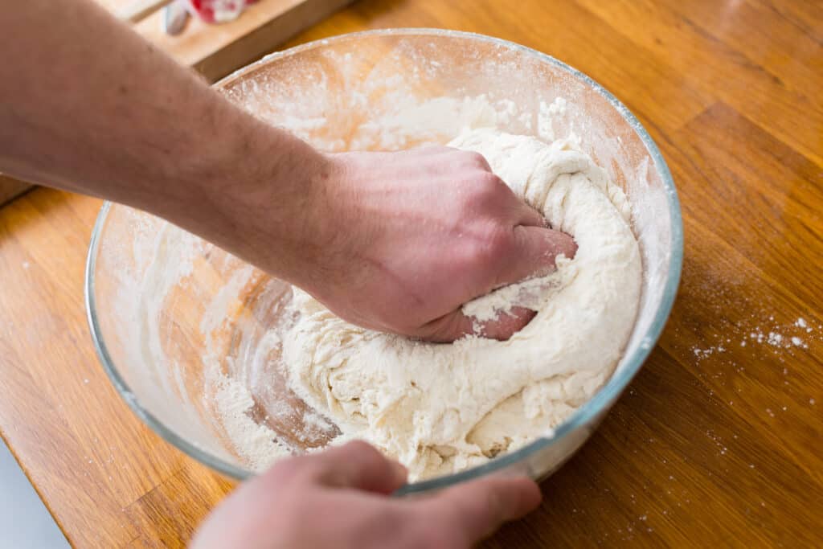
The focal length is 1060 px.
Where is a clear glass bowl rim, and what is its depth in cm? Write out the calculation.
Pixel: (501, 460)
Edges: (101, 357), (681, 234)
Span in pixels = √((681 − 101)² + (357 − 234)²) = 593 px
Physical span ≈ 25.2 cm
Distance from the camera = focal length × physical span ÷ span in pixels = 1060 × 25.2 ÷ 593 = 45.0 cm
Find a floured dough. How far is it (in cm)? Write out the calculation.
Pixel: (487, 371)
Edges: (346, 438), (628, 218)
Span in pixels = √((628 − 346)² + (438 − 218)²) = 358 px
Physical span ≈ 17.0 cm
Distance from the camera = focal length × physical span ÷ span in pixels = 1060 × 17.0 ÷ 358 = 50.3 cm
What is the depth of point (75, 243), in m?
0.627
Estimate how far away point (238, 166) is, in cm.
44.7
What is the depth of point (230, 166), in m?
0.445
